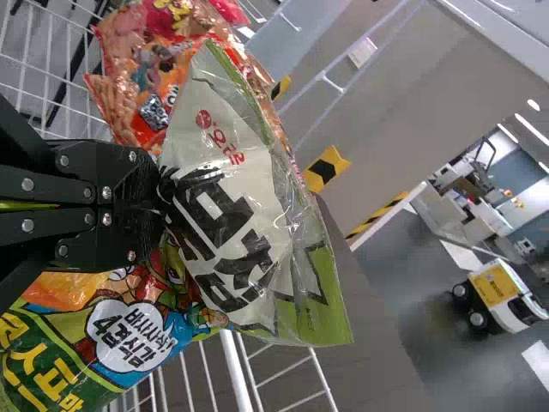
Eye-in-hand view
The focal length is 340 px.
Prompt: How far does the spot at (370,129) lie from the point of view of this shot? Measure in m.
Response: 1.50

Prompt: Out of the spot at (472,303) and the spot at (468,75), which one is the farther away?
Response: spot at (472,303)

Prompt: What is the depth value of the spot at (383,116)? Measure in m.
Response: 1.46

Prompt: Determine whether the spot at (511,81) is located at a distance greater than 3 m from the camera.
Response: Nope.

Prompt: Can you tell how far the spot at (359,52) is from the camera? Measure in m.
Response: 1.62

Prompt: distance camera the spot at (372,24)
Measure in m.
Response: 1.60

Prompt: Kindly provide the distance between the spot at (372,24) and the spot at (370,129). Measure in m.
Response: 0.54

